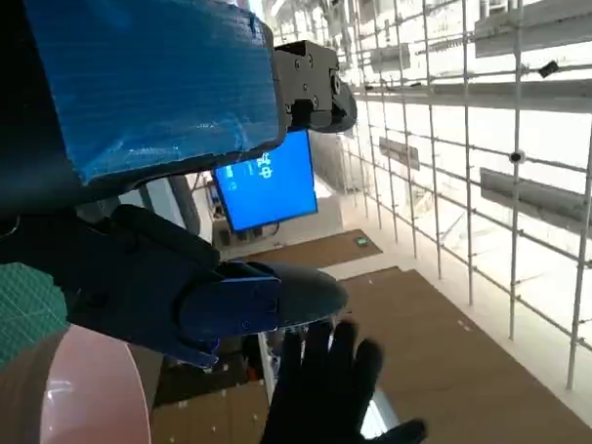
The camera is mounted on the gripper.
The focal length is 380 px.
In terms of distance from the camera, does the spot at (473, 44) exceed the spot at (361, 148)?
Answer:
no
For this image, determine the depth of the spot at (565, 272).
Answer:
I'd estimate 270cm.
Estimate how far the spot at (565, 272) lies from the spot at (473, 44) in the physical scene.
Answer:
I get 182cm.
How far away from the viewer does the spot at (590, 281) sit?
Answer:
About 252cm from the camera.
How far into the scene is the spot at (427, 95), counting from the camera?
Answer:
Maybe 358cm.
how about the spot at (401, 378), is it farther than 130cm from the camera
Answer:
yes
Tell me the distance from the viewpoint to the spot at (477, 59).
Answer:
295cm or so.
